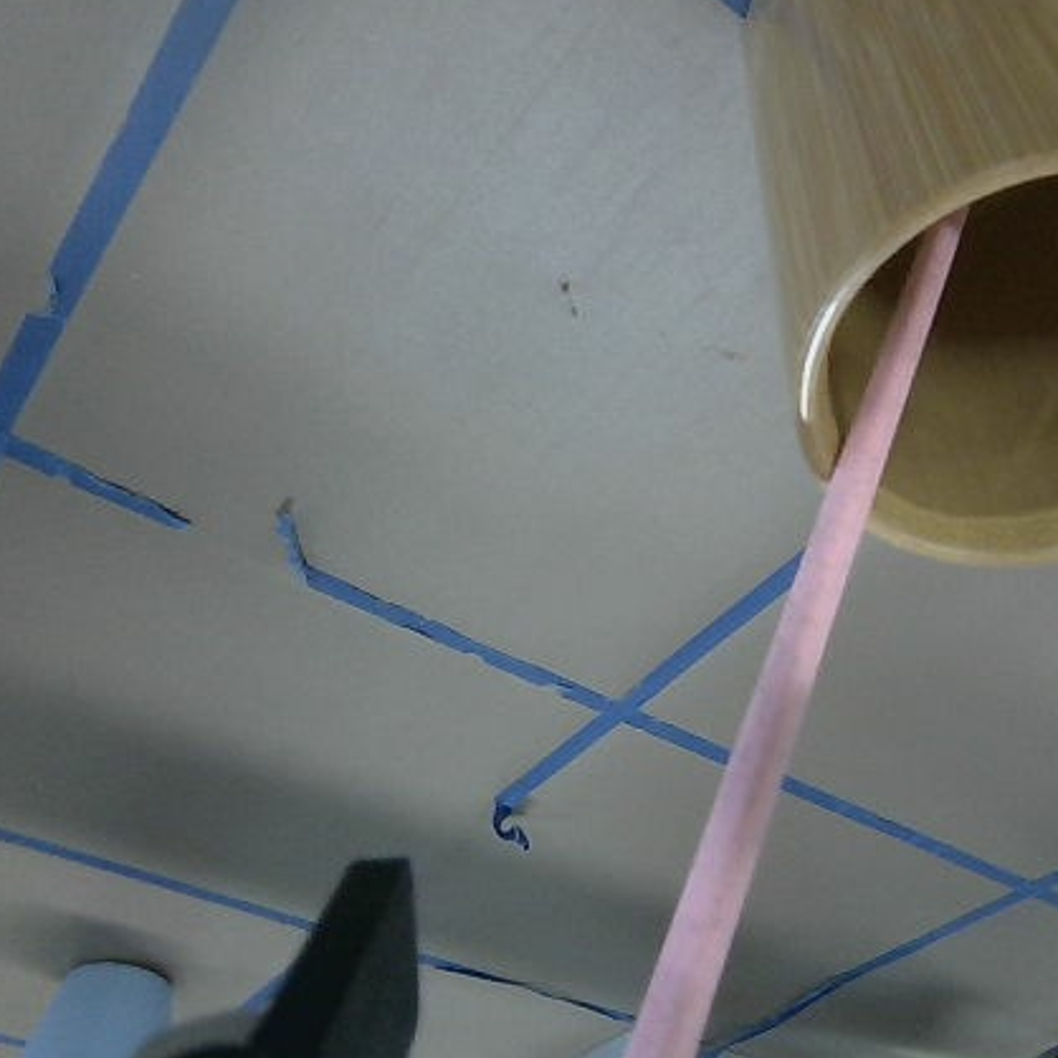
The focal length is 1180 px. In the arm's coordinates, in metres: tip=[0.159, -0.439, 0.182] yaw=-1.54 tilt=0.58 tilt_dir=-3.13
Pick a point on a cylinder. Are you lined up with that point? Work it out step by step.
Cylinder: pixel (945, 59)
Spot straight below the gripper: (764, 877)
Offset right in the image ~ 0.032 m
Offset up in the image ~ 0.075 m
Image right, in the arm's axes = (cos(yaw), sin(yaw)) = (cos(-1.54), sin(-1.54)) = (0.031, -1.000)
Image up, in the arm's axes = (-sin(yaw), cos(yaw)) = (1.000, 0.031)
Move = offset right * image right + offset up * image up = 0.032 * (0.031, -1.000) + 0.075 * (1.000, 0.031) = (0.076, -0.030) m
Goal = tip + move = (0.159, -0.439) + (0.076, -0.030) = (0.235, -0.469) m
Distance to move = sqrt(0.076**2 + (-0.030)**2) = 0.082 m
Lined up (within 0.02 m)? 0.082 >= 0.02, so no
